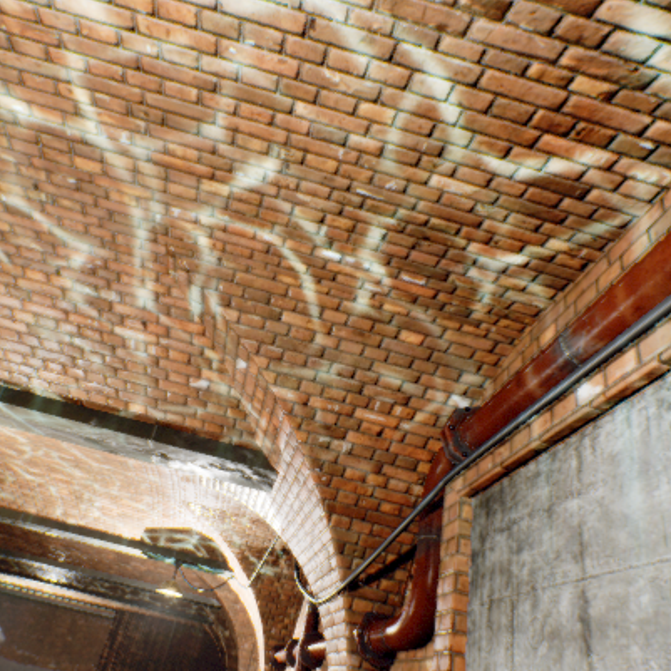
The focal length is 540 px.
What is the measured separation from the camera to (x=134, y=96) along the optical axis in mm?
2323

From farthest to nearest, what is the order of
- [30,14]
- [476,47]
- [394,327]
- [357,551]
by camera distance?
[357,551] > [394,327] > [30,14] > [476,47]

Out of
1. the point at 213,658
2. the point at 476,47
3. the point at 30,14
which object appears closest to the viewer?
the point at 476,47

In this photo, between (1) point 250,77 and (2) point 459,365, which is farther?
(2) point 459,365

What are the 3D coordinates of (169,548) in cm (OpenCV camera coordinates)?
(-272, 350, 821)

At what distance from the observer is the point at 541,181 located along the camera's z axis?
237 centimetres

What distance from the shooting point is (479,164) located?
235 centimetres

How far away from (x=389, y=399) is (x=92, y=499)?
19.4 ft

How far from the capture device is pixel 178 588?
315 inches

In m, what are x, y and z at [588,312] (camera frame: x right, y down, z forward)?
(0.97, -0.07, 2.19)

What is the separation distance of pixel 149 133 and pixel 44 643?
33.3 meters

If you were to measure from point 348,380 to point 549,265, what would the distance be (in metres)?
1.34

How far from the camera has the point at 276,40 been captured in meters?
2.04

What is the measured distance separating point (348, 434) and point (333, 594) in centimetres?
126

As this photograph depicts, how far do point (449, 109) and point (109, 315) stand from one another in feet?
8.00

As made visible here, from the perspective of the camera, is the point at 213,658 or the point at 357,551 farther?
the point at 213,658

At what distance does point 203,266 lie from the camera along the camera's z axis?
120 inches

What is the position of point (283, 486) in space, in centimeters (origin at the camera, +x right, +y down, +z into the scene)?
(-44, 127, 431)

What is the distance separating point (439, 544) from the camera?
10.3 ft

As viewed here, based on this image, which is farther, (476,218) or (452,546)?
(452,546)

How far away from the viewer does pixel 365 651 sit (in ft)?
11.6

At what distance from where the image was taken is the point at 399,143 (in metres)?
2.32

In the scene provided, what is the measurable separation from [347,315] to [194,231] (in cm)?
97
